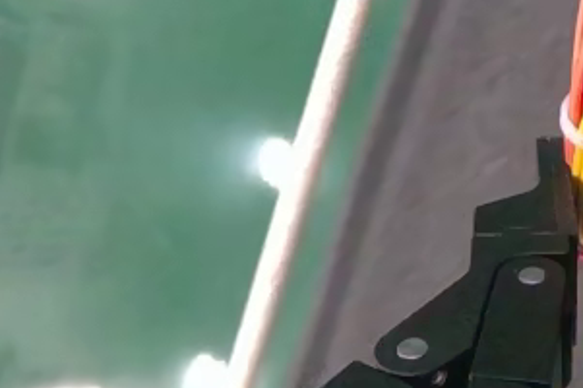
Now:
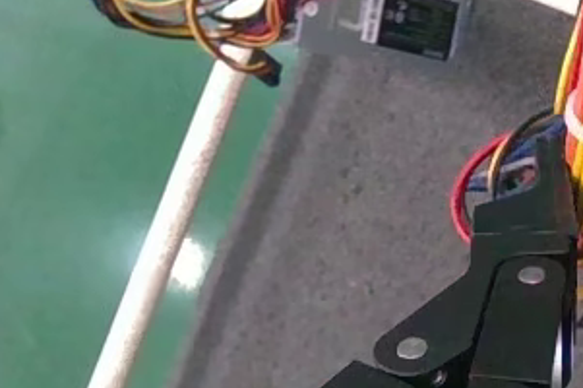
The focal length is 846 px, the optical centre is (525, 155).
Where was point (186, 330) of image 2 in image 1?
[337, 219]
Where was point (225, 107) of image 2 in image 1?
[361, 10]
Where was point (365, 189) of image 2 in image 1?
[496, 81]
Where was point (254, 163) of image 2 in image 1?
[386, 63]
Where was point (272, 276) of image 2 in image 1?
[412, 167]
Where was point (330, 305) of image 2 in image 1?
[470, 191]
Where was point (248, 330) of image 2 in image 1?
[394, 217]
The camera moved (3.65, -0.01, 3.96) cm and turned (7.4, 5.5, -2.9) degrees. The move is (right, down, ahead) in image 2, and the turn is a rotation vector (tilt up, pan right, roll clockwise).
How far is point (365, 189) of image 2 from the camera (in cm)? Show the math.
Match in image 1: (496, 81)
Lens distortion: small
Without the rotation = (496, 81) rotated by (-7.4, -5.5, 2.9) degrees = (415, 187)
Parallax in x = 415 - 365 = 50 px
Pixels from centre = 415 - 525 = -110 px
Depth = (focal length · move right - pixels from centre · move ahead) / parallax = (846 · 3.65 - (-110) · 3.96) / 50 = (3087.9 - (-435.6)) / 50 = 3523.5 / 50 = 70.5 cm
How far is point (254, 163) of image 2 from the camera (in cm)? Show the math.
Match in image 1: (386, 63)
Lens distortion: small
Without the rotation = (386, 63) rotated by (-7.4, -5.5, 2.9) degrees = (304, 163)
Parallax in x = 304 - 254 = 50 px
Pixels from centre = 304 - 525 = -221 px
Depth = (focal length · move right - pixels from centre · move ahead) / parallax = (846 · 3.65 - (-221) · 3.96) / 50 = (3087.9 - (-875.16)) / 50 = 3963.06 / 50 = 79.3 cm
